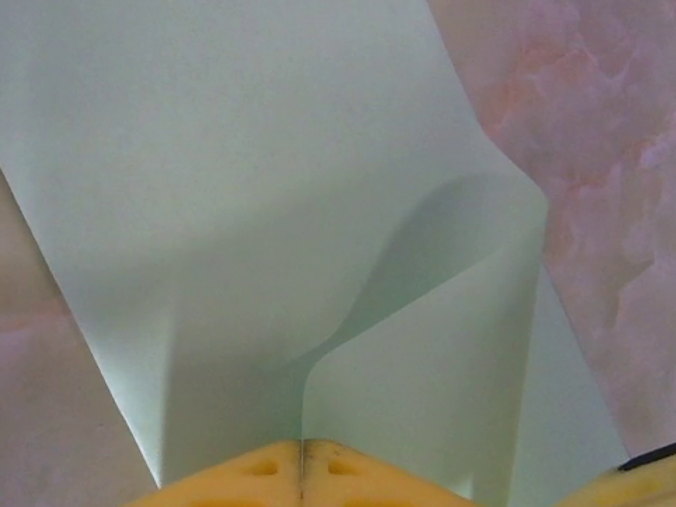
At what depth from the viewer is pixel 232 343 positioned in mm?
94

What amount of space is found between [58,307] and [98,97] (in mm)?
36

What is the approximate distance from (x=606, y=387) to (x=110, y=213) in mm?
122

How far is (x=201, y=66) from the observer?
100mm

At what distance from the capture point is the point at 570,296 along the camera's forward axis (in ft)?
0.453

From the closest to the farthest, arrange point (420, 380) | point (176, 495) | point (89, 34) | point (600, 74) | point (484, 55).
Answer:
point (176, 495) < point (89, 34) < point (420, 380) < point (484, 55) < point (600, 74)

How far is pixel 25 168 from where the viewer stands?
0.082 metres

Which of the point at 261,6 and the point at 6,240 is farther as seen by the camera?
the point at 261,6

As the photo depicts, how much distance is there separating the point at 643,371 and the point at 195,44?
13.4 cm

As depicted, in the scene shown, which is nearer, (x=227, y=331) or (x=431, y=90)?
(x=227, y=331)

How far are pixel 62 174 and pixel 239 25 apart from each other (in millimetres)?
45

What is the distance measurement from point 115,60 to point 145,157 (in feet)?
0.058

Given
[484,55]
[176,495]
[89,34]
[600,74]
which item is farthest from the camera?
[600,74]

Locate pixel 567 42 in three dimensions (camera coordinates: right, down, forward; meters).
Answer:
(0.062, -0.057, 0.155)

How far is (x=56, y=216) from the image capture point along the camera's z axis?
8.3 centimetres

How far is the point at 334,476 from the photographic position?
76mm

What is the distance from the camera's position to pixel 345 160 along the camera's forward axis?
11.2cm

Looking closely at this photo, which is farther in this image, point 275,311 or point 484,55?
point 484,55

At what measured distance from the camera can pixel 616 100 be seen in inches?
6.35

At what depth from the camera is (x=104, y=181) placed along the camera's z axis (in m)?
0.088

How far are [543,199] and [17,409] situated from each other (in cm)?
12.1

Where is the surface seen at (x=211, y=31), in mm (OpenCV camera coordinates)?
(-24, -42, 102)

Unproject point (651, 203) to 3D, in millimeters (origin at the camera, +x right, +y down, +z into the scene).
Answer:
(88, -14, 161)
